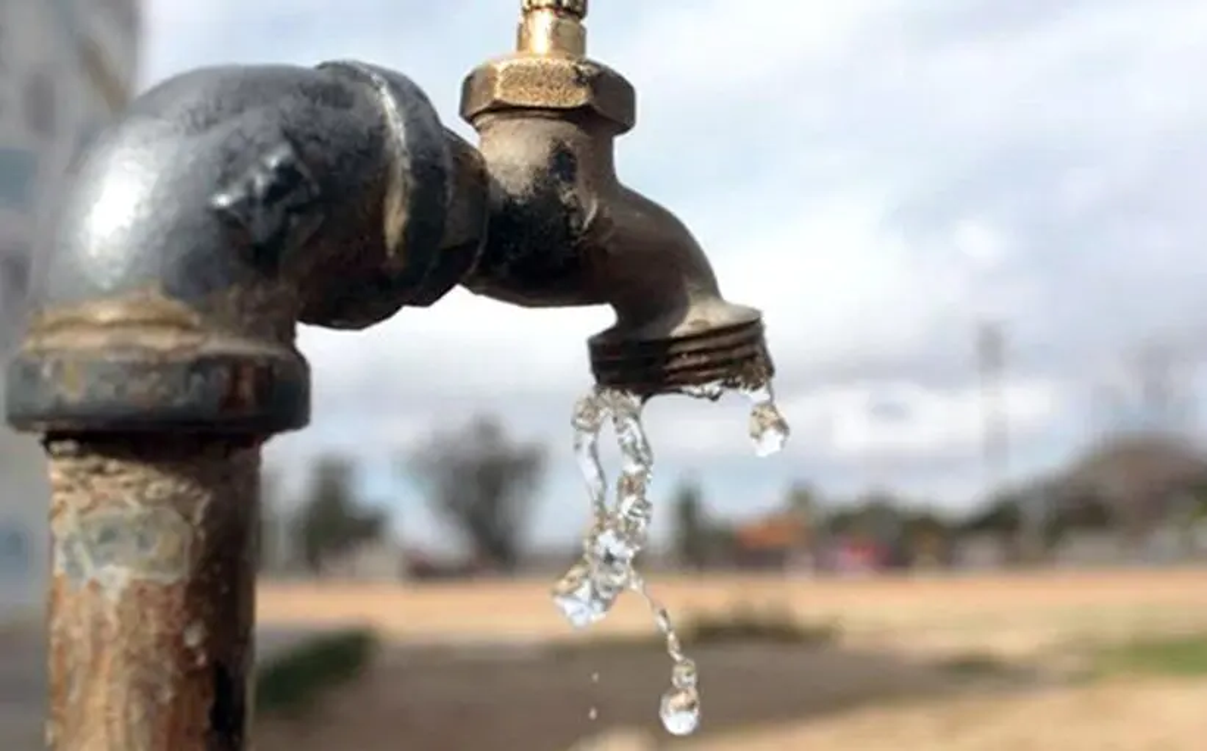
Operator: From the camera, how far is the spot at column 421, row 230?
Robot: 0.363 m.
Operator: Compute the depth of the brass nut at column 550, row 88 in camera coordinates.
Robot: 0.400 m.
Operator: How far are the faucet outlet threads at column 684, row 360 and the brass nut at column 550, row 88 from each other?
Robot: 0.045 m.
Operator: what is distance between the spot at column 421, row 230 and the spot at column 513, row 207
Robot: 0.030 m.
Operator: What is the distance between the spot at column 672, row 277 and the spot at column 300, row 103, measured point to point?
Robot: 0.074 m.
